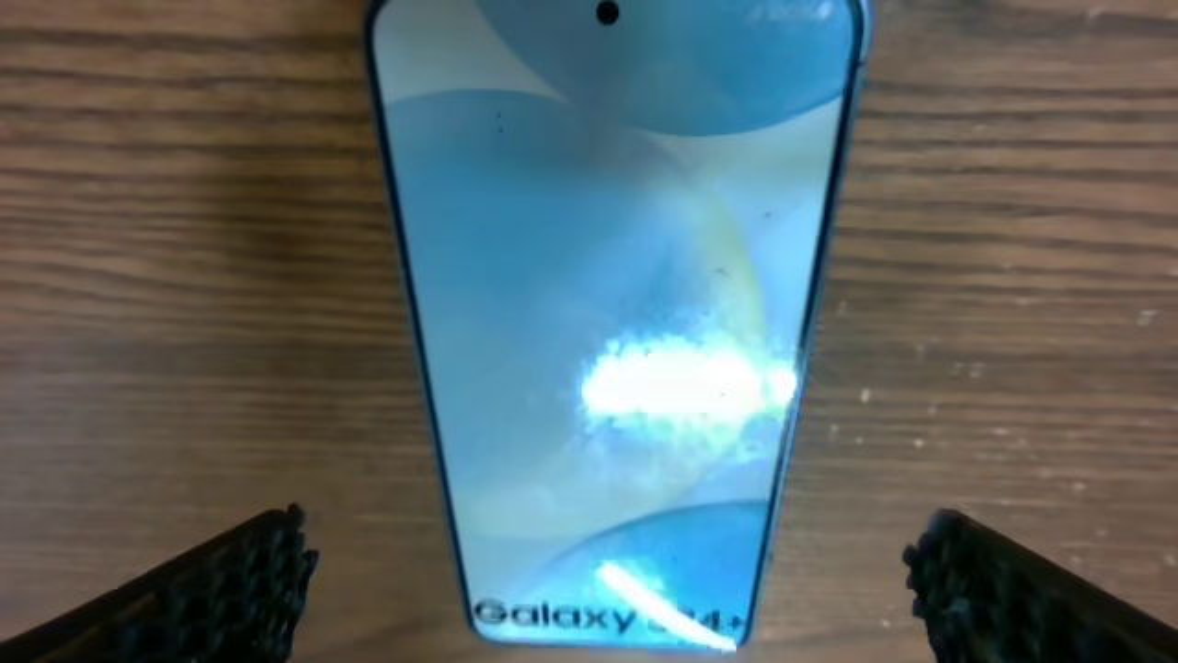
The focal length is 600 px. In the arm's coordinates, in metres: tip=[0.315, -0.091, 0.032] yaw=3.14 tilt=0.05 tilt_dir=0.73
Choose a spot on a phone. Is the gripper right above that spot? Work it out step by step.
Phone: at (615, 135)
Spot straight below the gripper: (592, 426)
Error right in the picture ≈ 0.003 m
Error up in the picture ≈ 0.057 m
Picture right, in the arm's axes = (cos(yaw), sin(yaw)) = (cos(3.14), sin(3.14)) = (-1.000, 0.002)
Picture up, in the arm's axes = (-sin(yaw), cos(yaw)) = (-0.002, -1.000)
Move = error right × picture right + error up × picture up = 0.003 × (-1.000, 0.002) + 0.057 × (-0.002, -1.000) = (-0.003, -0.057) m
New position = tip + move = (0.315, -0.091) + (-0.003, -0.057) = (0.312, -0.148) m
Length of the move = √((-0.003)² + (-0.057)²) = 0.057 m
Lined up (within 0.02 m)? 0.057 ≥ 0.02, so no
